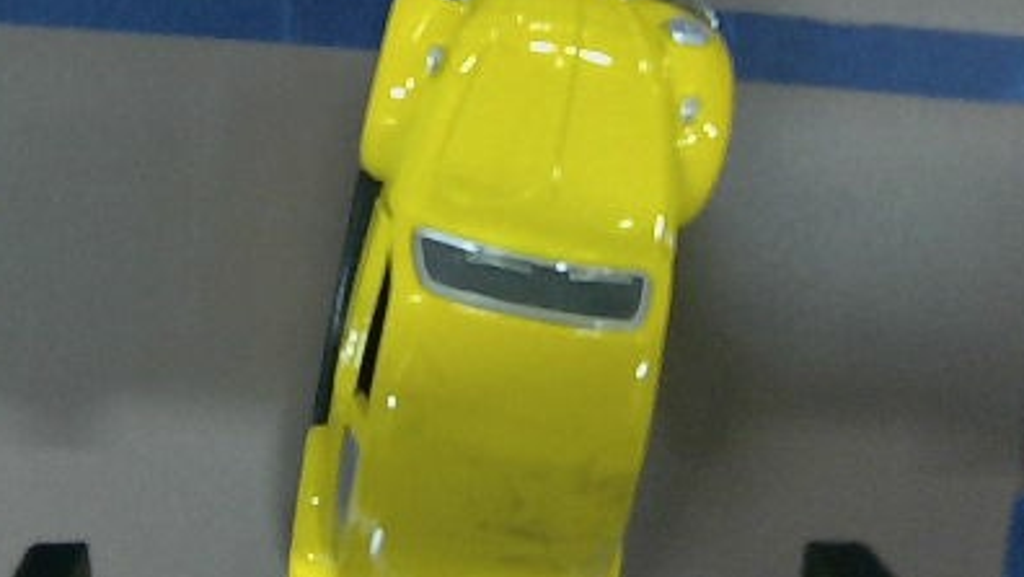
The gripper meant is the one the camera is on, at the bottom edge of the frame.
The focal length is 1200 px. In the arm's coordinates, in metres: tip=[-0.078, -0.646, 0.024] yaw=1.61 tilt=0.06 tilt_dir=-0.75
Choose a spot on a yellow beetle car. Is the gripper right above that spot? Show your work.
Yellow beetle car: at (554, 81)
Going straight down, the gripper lands at: (438, 573)
Error right in the picture ≈ 0.015 m
Error up in the picture ≈ 0.065 m
Picture right, in the arm's axes = (cos(yaw), sin(yaw)) = (cos(1.61), sin(1.61)) = (-0.039, 0.999)
Picture up, in the arm's axes = (-sin(yaw), cos(yaw)) = (-0.999, -0.039)
Move = error right × picture right + error up × picture up = 0.015 × (-0.039, 0.999) + 0.065 × (-0.999, -0.039) = (-0.066, 0.012) m
Target = tip + move = (-0.078, -0.646) + (-0.066, 0.012) = (-0.144, -0.634) m
Distance to move = √((-0.066)² + 0.012²) = 0.067 m
Lined up (within 0.02 m)? 0.067 ≥ 0.02, so no
